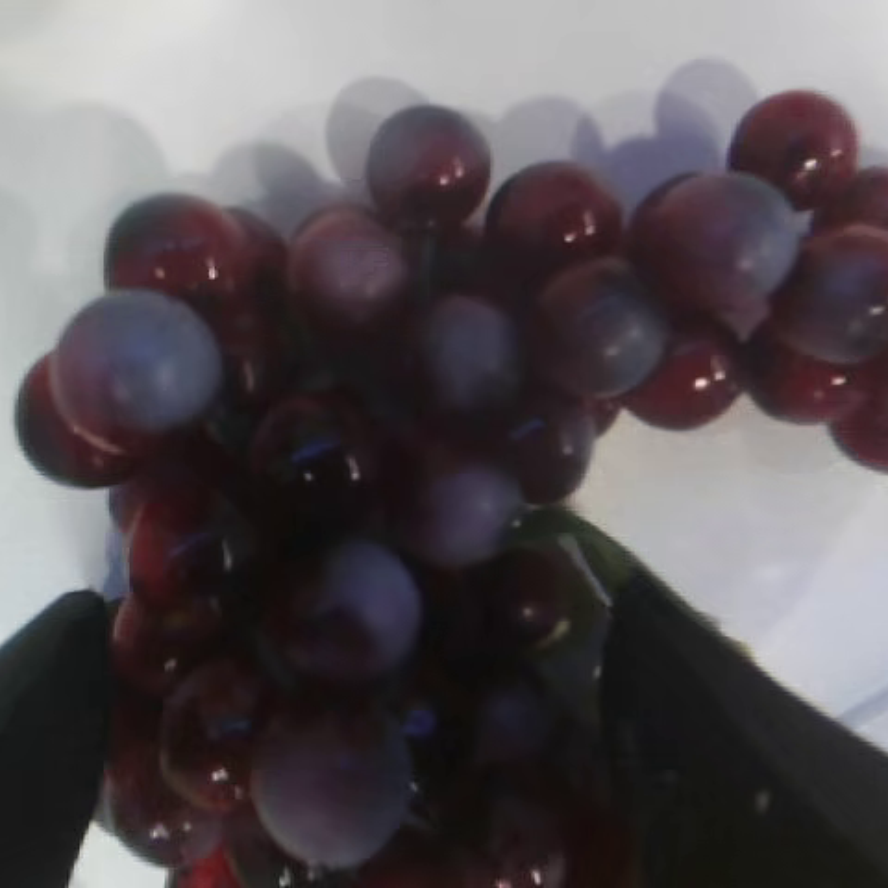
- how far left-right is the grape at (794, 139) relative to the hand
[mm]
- right by 63 millimeters
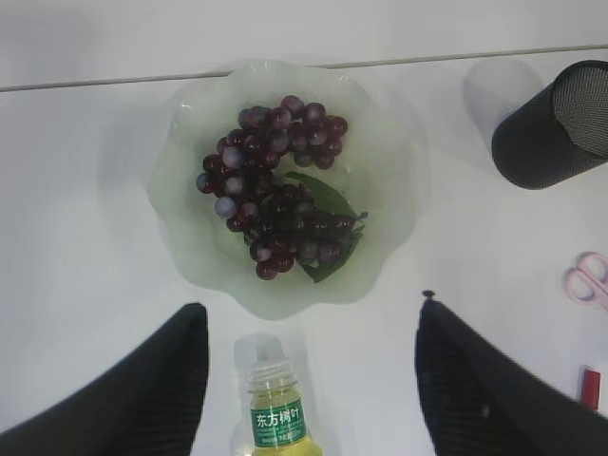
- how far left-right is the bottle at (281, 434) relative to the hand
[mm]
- left by 20 millimeters
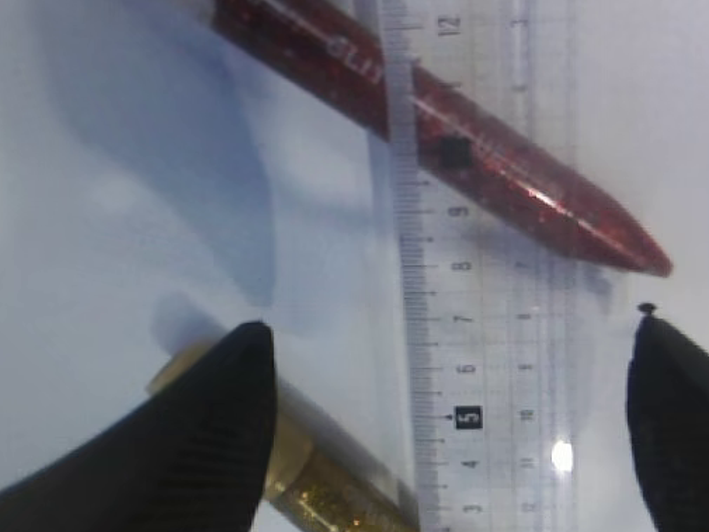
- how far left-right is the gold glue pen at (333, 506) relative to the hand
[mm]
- left by 23 millimeters
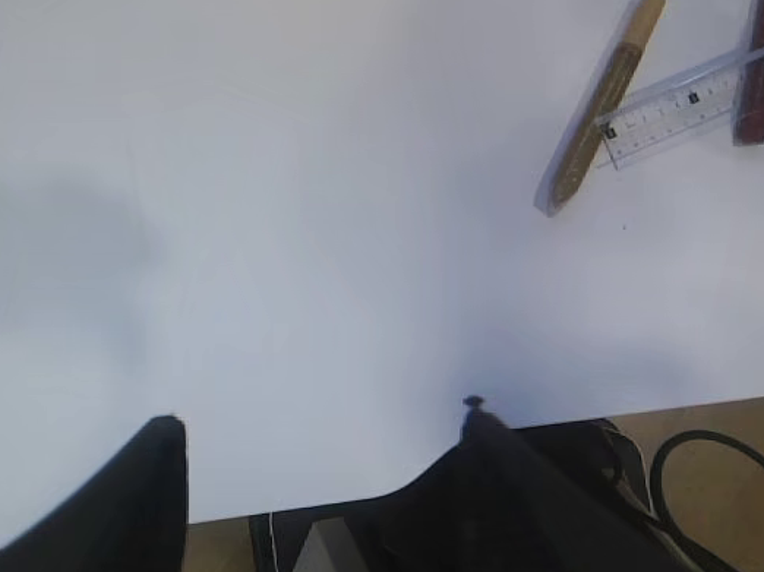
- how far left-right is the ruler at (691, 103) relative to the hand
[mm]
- right by 202 millimeters
